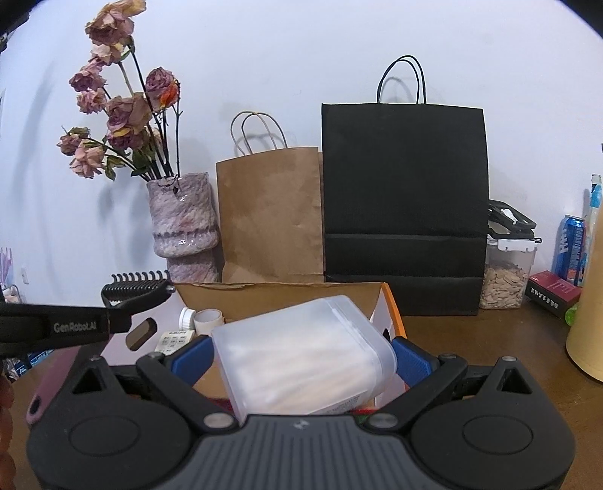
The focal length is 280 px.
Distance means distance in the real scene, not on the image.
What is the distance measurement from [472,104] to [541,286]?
0.36 meters

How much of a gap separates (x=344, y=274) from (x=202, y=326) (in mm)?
225

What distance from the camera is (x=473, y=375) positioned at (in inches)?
3.02

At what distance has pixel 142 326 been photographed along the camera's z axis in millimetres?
327

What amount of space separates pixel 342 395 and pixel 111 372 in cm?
9.0

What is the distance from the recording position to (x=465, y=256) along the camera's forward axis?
37.1 centimetres

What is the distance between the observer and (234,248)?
20.45 inches

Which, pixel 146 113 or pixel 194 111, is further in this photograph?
pixel 194 111

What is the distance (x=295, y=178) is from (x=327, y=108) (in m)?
0.13

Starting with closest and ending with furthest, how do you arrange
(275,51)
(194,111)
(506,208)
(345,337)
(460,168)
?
1. (345,337)
2. (460,168)
3. (506,208)
4. (275,51)
5. (194,111)

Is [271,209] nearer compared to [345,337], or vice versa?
[345,337]

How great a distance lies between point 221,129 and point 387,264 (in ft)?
1.37

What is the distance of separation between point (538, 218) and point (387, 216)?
0.36 meters

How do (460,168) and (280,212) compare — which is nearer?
(460,168)

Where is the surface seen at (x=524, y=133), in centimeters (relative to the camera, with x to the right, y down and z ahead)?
(43.4, -27.2, 36.7)

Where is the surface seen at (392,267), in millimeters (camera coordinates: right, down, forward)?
(133, -8, 405)

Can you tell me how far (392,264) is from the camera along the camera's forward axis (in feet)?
1.32

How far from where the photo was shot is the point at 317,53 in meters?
0.41

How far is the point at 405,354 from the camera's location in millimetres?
115

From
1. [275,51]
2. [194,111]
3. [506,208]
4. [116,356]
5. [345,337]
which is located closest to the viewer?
[345,337]

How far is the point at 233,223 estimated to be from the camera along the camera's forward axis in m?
0.51

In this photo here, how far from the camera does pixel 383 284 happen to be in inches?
14.10

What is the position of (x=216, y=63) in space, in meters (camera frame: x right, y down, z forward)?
(-0.183, -0.443, 0.450)
